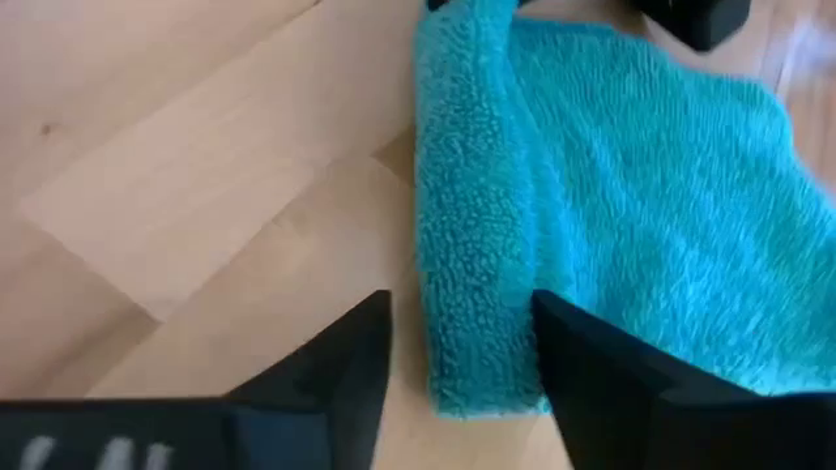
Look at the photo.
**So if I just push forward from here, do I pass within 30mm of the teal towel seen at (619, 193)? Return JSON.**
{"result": false}

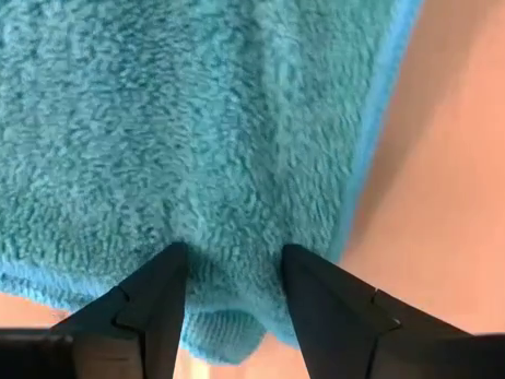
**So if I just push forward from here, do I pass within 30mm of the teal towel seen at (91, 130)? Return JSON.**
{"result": false}

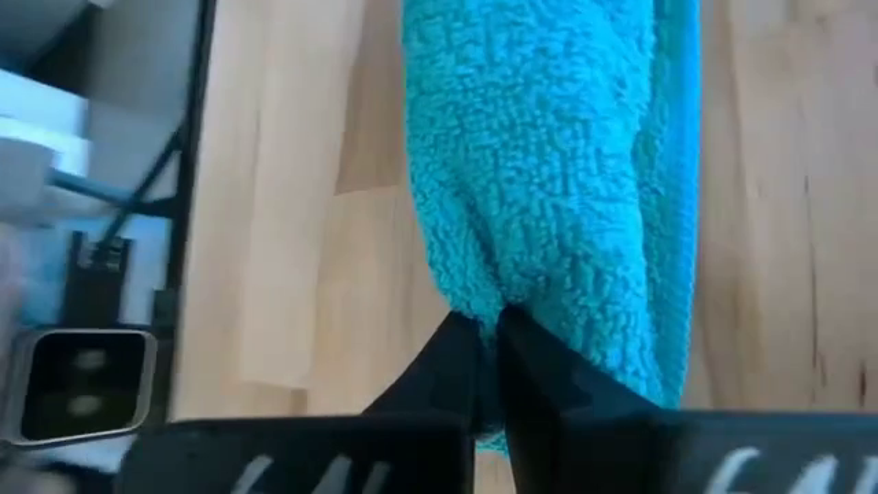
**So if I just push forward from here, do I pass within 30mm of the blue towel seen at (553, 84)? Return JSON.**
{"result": false}

